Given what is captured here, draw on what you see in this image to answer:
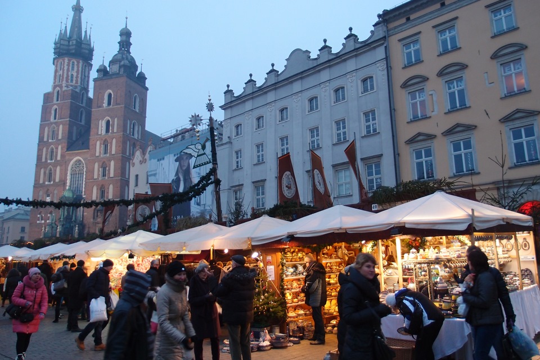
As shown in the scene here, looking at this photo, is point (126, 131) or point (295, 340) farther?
point (126, 131)

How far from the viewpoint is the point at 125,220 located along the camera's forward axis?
71500 millimetres

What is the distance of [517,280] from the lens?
846cm

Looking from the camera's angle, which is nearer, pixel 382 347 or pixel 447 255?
pixel 382 347

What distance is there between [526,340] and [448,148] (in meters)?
16.1

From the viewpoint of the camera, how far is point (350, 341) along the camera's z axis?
4.15m

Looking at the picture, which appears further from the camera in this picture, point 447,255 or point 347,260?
point 347,260

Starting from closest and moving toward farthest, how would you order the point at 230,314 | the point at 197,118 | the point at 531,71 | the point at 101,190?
the point at 230,314, the point at 531,71, the point at 197,118, the point at 101,190

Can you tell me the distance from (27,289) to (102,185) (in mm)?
72868

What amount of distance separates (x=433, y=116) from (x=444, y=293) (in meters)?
15.1

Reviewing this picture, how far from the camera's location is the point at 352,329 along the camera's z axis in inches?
163

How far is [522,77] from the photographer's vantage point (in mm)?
18109

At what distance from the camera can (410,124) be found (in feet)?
70.2

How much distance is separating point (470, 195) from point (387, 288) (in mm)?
5949

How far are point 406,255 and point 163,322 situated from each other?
6115 millimetres

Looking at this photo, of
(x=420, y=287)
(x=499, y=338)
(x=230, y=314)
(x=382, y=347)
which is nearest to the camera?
(x=382, y=347)

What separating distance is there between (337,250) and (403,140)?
12.2m

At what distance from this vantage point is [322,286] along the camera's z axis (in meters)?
9.29

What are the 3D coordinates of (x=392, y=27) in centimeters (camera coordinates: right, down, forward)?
(684, -850, 2288)

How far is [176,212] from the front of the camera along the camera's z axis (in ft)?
151

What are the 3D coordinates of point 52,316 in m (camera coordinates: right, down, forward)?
(-8.12, 5.09, 15.34)

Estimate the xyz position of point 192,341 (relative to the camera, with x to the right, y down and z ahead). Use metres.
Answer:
(-0.99, 2.04, 5.21)

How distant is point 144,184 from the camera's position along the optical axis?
53719mm
